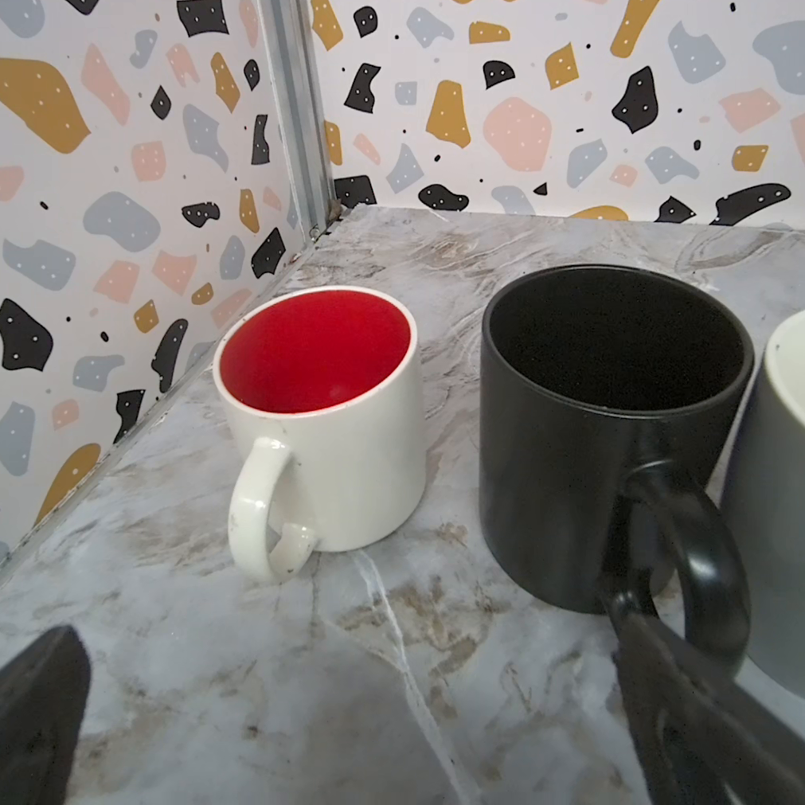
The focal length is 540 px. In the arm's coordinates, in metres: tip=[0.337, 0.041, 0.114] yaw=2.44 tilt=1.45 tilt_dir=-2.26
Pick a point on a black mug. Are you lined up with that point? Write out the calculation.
Black mug: at (611, 420)
Going straight down, the gripper lands: below the image
Error right in the image ≈ 0.068 m
Error up in the image ≈ 0.060 m
Image right, in the arm's axes = (cos(yaw), sin(yaw)) = (cos(2.44), sin(2.44)) = (-0.764, 0.645)
Image up, in the arm's axes = (-sin(yaw), cos(yaw)) = (-0.645, -0.764)
Move = error right × image right + error up × image up = 0.068 × (-0.764, 0.645) + 0.060 × (-0.645, -0.764) = (-0.091, -0.002) m
New position = tip + move = (0.337, 0.041) + (-0.091, -0.002) = (0.246, 0.039) m
Distance to move = √((-0.091)² + (-0.002)²) = 0.091 m
Lined up (within 0.02 m)? 0.091 ≥ 0.02, so no
